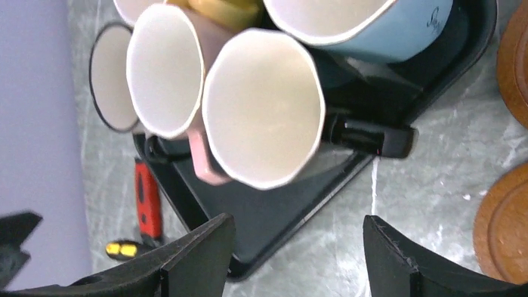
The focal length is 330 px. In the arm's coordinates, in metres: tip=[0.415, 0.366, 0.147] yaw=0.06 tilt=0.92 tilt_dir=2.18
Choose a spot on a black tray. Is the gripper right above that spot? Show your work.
Black tray: pixel (273, 211)
Spot straight below the gripper: (399, 185)
Offset right in the picture: about -0.125 m
Offset up in the picture: about -0.036 m
Picture right, in the arm's axes = (cos(yaw), sin(yaw)) = (cos(0.06), sin(0.06)) = (0.998, 0.060)
Picture up, in the arm's axes = (-sin(yaw), cos(yaw)) = (-0.060, 0.998)
Move = offset right * picture right + offset up * picture up = -0.125 * (0.998, 0.060) + (-0.036) * (-0.060, 0.998) = (-0.123, -0.043) m
New position = tip + move = (0.415, 0.366) + (-0.123, -0.043) = (0.292, 0.323) m
Length of the move = sqrt((-0.123)^2 + (-0.043)^2) = 0.130 m
Lined up (within 0.02 m)? 0.130 >= 0.02, so no
